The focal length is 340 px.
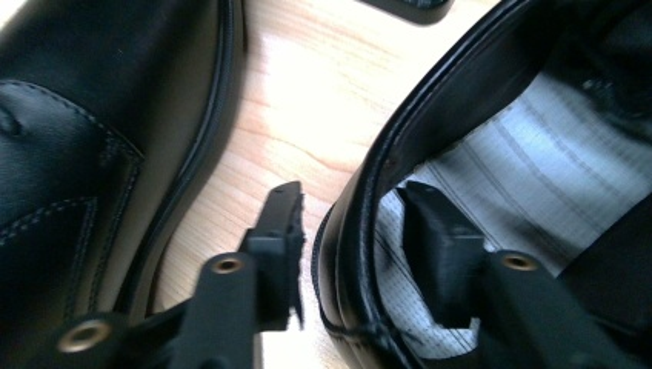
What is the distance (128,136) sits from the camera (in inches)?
4.39

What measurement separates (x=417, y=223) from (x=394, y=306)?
6.4 centimetres

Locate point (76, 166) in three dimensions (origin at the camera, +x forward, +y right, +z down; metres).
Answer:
(0.098, -0.074, -0.005)

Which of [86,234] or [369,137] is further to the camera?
[369,137]

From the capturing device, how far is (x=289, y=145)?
0.17m

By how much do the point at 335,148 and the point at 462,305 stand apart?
0.335ft

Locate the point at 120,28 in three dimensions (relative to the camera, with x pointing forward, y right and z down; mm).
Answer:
(115, -71, -54)

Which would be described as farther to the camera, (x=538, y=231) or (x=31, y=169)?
(x=538, y=231)

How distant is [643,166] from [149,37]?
0.19 m

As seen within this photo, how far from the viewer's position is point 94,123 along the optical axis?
10.3 centimetres

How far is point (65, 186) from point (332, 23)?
13.7 cm

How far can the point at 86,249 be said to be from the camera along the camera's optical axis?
10.3 centimetres

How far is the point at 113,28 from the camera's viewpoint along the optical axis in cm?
11.4

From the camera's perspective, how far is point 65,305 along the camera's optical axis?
0.302 feet

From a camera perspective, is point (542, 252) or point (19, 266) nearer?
point (19, 266)

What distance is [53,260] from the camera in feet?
0.31

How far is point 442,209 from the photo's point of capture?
0.266ft

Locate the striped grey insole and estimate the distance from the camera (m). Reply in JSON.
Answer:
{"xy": [531, 145], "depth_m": 0.143}
